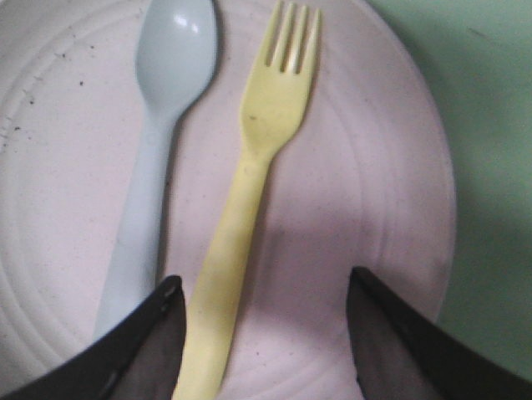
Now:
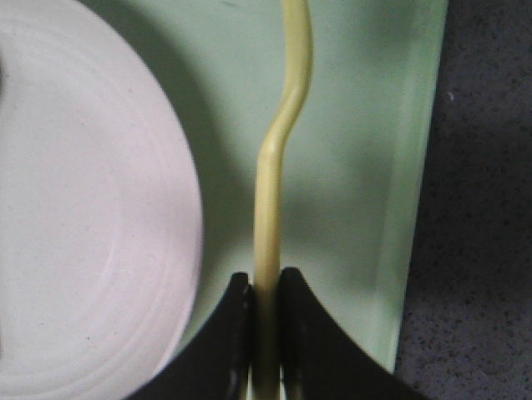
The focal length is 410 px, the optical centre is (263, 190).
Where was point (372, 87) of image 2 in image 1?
out of view
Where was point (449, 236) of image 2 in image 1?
out of view
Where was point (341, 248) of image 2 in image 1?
out of view
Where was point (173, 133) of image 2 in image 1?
[433, 147]
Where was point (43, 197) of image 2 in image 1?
[242, 188]
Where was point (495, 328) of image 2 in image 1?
out of view
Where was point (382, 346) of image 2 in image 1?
out of view
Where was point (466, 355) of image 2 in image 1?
out of view
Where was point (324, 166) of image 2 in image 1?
out of view
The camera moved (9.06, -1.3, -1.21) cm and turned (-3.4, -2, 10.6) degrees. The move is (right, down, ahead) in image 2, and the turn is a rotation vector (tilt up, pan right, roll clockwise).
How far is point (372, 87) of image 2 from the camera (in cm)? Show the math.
Same point in image 1: out of view, so can't triangulate
Estimated depth ≈ 16.3 cm
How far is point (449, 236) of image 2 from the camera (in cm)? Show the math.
Same point in image 1: out of view, so can't triangulate
Estimated depth ≈ 16.7 cm
